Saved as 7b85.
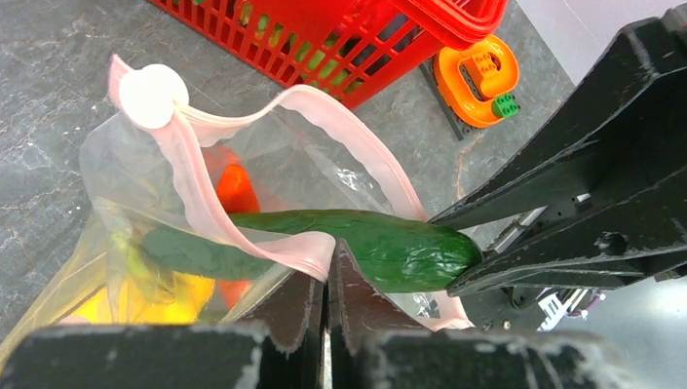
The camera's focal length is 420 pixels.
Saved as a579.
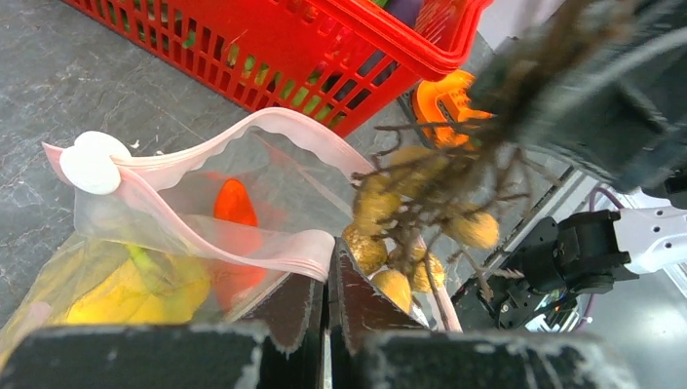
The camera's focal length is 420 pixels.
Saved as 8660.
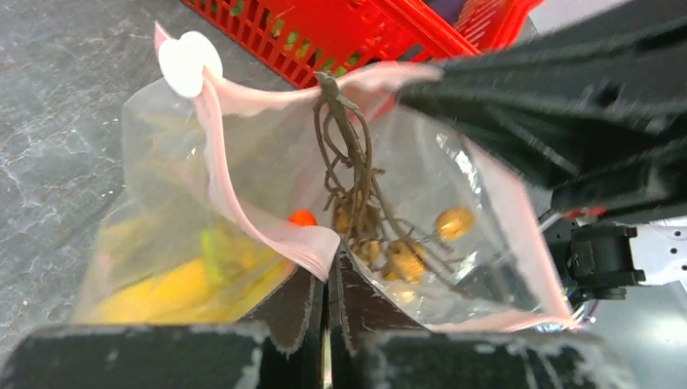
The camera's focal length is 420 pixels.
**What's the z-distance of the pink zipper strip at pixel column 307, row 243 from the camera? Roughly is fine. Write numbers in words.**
Fourteen centimetres

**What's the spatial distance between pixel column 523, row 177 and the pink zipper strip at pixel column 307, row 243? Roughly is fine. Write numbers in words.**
Eleven centimetres

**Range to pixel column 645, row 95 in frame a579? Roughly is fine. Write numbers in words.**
Thirteen centimetres

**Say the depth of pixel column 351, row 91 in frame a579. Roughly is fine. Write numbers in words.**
Thirty-nine centimetres

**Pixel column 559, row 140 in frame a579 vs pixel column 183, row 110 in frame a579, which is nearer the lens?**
Pixel column 559, row 140 in frame a579

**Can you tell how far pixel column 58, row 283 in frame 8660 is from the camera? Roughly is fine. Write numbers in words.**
Thirty-eight centimetres

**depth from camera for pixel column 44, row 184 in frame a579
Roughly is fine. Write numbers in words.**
Thirty-nine centimetres

